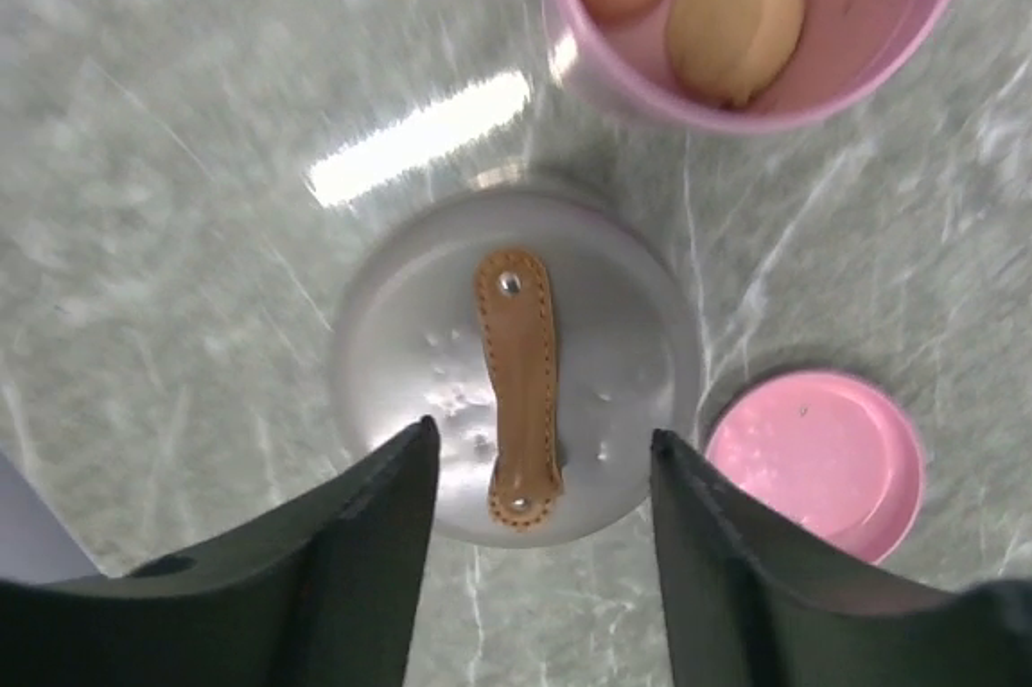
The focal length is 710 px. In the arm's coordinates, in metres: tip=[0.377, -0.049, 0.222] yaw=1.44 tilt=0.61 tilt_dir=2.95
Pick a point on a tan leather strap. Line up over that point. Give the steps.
Tan leather strap: pixel (512, 286)
Where the gripper would land: (544, 384)
Offset right in the image ≈ -0.007 m
Offset up in the image ≈ 0.026 m
Image right, in the arm's axes = (cos(yaw), sin(yaw)) = (cos(1.44), sin(1.44)) = (0.130, 0.991)
Image up, in the arm's axes = (-sin(yaw), cos(yaw)) = (-0.991, 0.130)
Move = offset right * image right + offset up * image up = -0.007 * (0.130, 0.991) + 0.026 * (-0.991, 0.130) = (-0.027, -0.004) m
Target = tip + move = (0.377, -0.049) + (-0.027, -0.004) = (0.350, -0.053) m
Distance to move = sqrt((-0.027)^2 + (-0.004)^2) = 0.027 m
Lined up already (within 0.02 m)? 0.027 >= 0.02, so no
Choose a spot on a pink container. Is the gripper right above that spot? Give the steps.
Pink container: pixel (815, 443)
Where the gripper would land: (544, 384)
Offset right in the image ≈ 0.145 m
Offset up in the image ≈ -0.088 m
Image right, in the arm's axes = (cos(yaw), sin(yaw)) = (cos(1.44), sin(1.44)) = (0.130, 0.991)
Image up, in the arm's axes = (-sin(yaw), cos(yaw)) = (-0.991, 0.130)
Move = offset right * image right + offset up * image up = 0.145 * (0.130, 0.991) + (-0.088) * (-0.991, 0.130) = (0.106, 0.132) m
Target = tip + move = (0.377, -0.049) + (0.106, 0.132) = (0.483, 0.083) m
Distance to move = sqrt(0.106^2 + 0.132^2) = 0.169 m
Lined up (within 0.02 m)? 0.169 >= 0.02, so no
